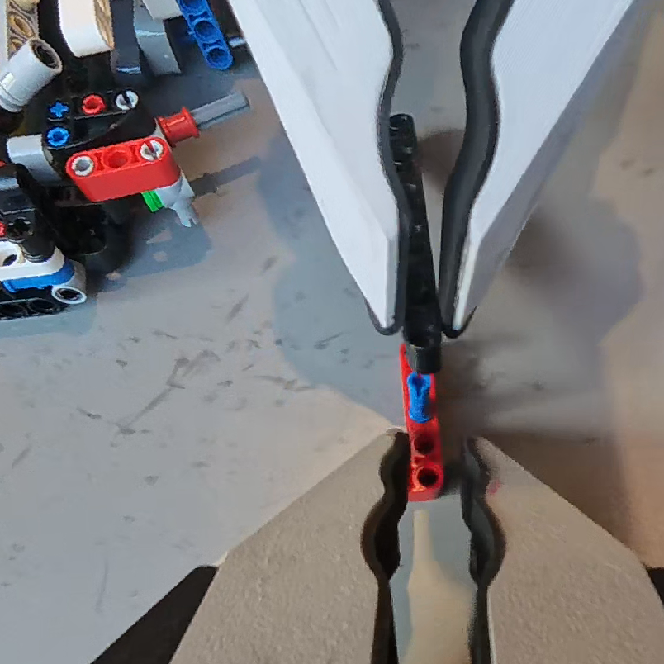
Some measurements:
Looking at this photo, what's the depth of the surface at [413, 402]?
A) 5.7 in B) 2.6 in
A
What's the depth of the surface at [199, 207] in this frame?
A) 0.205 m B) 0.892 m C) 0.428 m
A
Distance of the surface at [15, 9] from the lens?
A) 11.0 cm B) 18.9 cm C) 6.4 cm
B
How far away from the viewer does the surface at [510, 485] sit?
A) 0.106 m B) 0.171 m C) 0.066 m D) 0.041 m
A
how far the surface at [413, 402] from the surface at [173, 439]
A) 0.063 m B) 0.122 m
A
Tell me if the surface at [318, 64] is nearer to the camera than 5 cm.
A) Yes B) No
B
